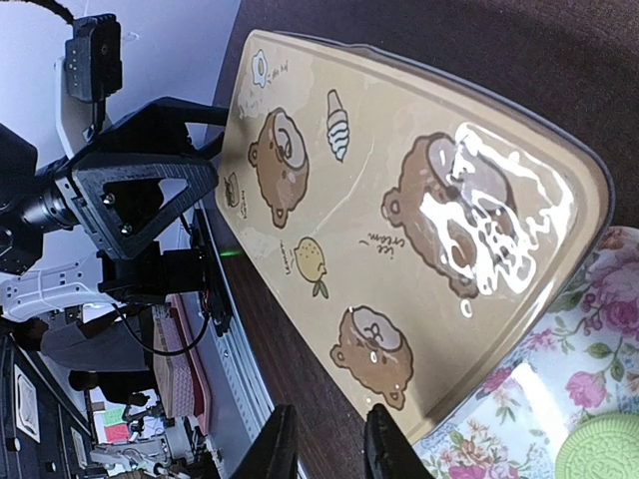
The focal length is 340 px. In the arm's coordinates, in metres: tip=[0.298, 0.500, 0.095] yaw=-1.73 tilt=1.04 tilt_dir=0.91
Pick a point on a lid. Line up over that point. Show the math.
Lid: at (413, 217)
Where the gripper would land: (389, 397)
Offset right in the picture ≈ 0.014 m
Offset up in the picture ≈ 0.060 m
Picture right, in the arm's axes = (cos(yaw), sin(yaw)) = (cos(-1.73), sin(-1.73)) = (-0.159, -0.987)
Picture up, in the arm's axes = (-sin(yaw), cos(yaw)) = (0.987, -0.159)
Move = offset right × picture right + offset up × picture up = 0.014 × (-0.159, -0.987) + 0.060 × (0.987, -0.159) = (0.057, -0.023) m
Goal = tip + move = (0.298, 0.500) + (0.057, -0.023) = (0.355, 0.477) m
Length of the move = √(0.057² + (-0.023)²) = 0.061 m
Lined up already (within 0.02 m)? 0.061 ≥ 0.02, so no
